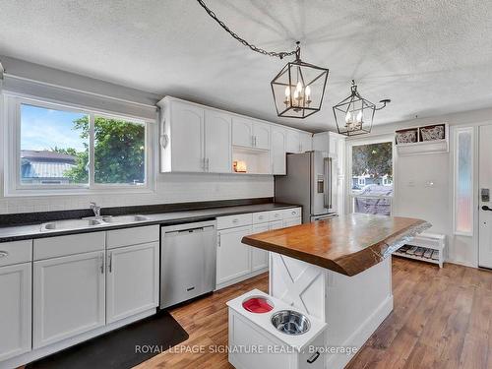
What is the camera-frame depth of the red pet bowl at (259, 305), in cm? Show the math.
Edges: (242, 306), (272, 306)
Actual size across the line of sight ≈ 22.8 cm
Size in the image = 272 - 242 = 30 px
Focal length ≈ 230 px
Distance = focal length * actual size / size in the image = 230 * 22.8 / 30 = 174.8 cm
